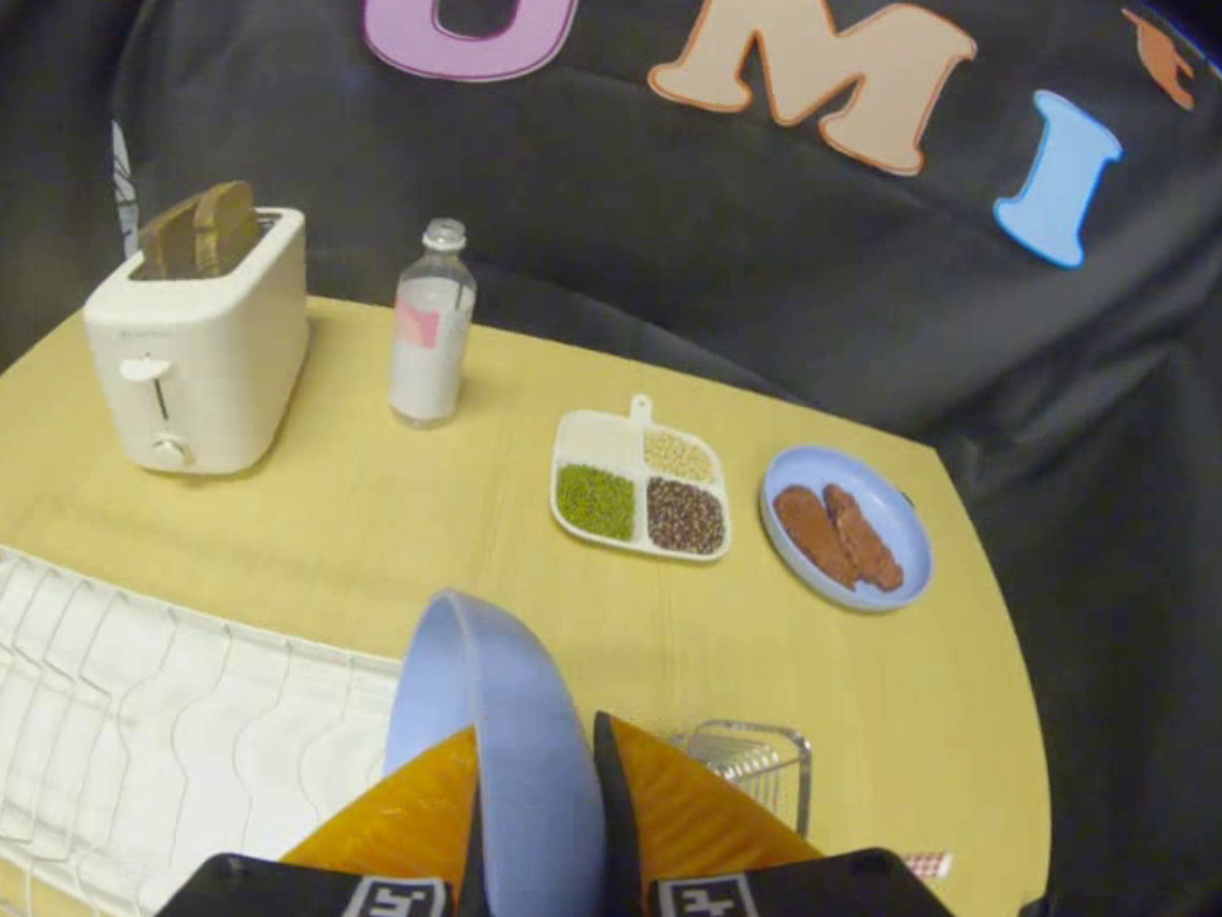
Prompt: To reach the white toaster, which way would the white divided dish seen at (595, 439) need to slide across the image, right or left?
(A) right
(B) left
Response: B

Prompt: The white divided dish seen at (595, 439) stays put; if you carried the blue plate seen at (809, 466) there, would you move it right or left across the image?
(A) right
(B) left
Response: B

Prompt: Seen from the camera, does the blue plate seen at (809, 466) have to move closer or farther to get over to the white toaster?
(A) farther
(B) closer
Response: B

Prompt: Measured from the camera, is the white divided dish seen at (595, 439) closer or farther than the white toaster?
(A) farther
(B) closer
Response: A

Prompt: With the gripper camera view in mind, would the white divided dish seen at (595, 439) be wider than 7.7 cm?
(A) No
(B) Yes
Response: B

